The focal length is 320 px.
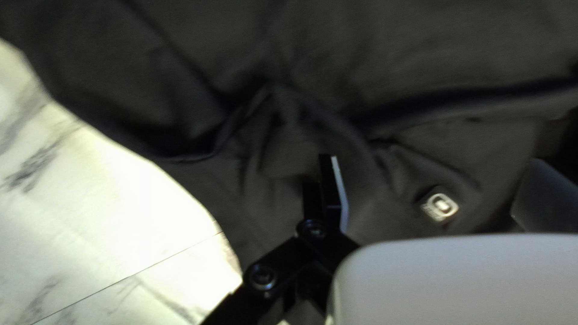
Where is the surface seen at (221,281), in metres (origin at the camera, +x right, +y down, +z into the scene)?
(-0.054, 0.087, 0.255)

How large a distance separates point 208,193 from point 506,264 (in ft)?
0.54

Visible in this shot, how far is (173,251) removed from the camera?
0.23 meters

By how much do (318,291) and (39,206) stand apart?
0.633 feet

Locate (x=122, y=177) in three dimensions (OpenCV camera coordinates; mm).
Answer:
(-103, 4, 199)

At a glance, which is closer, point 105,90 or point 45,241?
point 105,90

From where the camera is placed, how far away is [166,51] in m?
0.16

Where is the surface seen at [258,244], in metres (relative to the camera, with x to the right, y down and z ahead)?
(-0.022, 0.050, 0.222)

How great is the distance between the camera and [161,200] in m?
0.21

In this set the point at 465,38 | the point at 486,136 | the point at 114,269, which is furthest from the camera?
the point at 114,269

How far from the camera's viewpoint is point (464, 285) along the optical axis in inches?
2.62

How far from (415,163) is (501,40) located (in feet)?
0.26

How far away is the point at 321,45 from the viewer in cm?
16.7

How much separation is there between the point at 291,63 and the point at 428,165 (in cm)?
10.5

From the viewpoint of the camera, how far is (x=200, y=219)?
222mm

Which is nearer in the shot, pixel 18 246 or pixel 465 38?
pixel 465 38

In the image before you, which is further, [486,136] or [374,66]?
[486,136]

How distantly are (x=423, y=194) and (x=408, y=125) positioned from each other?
0.05 m

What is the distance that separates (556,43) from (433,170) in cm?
9.2

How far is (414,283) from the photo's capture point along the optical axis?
0.222ft

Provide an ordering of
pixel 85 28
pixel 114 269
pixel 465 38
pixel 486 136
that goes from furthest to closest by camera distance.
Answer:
pixel 114 269
pixel 486 136
pixel 465 38
pixel 85 28

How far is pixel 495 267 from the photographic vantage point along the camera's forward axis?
0.07 metres

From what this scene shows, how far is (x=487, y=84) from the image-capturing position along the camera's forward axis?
184 mm
